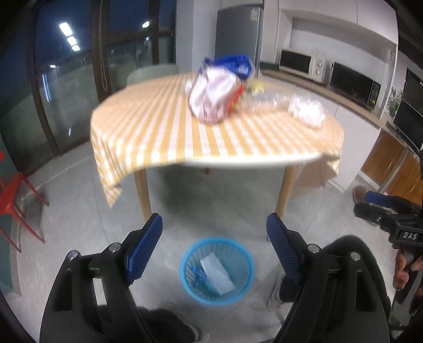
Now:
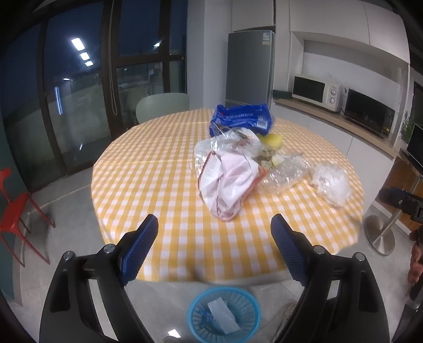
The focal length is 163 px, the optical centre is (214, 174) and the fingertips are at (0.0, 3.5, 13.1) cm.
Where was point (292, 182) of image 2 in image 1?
[269, 106]
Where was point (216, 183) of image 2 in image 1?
[203, 93]
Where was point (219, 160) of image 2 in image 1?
[205, 78]
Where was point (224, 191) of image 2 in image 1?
[209, 93]
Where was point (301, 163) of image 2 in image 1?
[278, 96]
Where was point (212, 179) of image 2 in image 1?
[199, 92]
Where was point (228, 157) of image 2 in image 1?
[212, 71]
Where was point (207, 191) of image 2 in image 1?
[196, 102]
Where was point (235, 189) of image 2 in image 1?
[217, 92]
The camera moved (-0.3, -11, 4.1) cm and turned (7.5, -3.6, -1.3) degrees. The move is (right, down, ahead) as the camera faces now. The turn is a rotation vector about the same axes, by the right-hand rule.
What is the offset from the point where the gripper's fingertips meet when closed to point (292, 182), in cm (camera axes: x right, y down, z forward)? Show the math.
In image 1: (269, 106)
Lens distortion: too large to triangulate
Depth by eye ≈ 26.2 cm
Right of the camera ≈ 13.6 cm
Down from the camera ≈ 1.5 cm
Offset = (right, down, depth) - fingertips = (13.6, 1.5, 26.2) - (0.0, 3.5, 13.1) = (13.6, -2.0, 13.1) cm
Between the fingers? no
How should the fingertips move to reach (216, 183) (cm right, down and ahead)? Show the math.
In image 1: (203, 93)
Lens distortion: too large to triangulate
Depth by eye ≈ 21.3 cm
Right of the camera = (x - centre x) * depth / focal length = (216 - 214) * 21.3 / 163 = 0.3 cm
Down from the camera = (y - centre y) * depth / focal length = (183 - 174) * 21.3 / 163 = 1.2 cm
Offset = (right, down, depth) - fingertips = (0.3, 1.2, 21.3) - (0.0, 3.5, 13.1) = (0.3, -2.3, 8.2) cm
Between the fingers? no
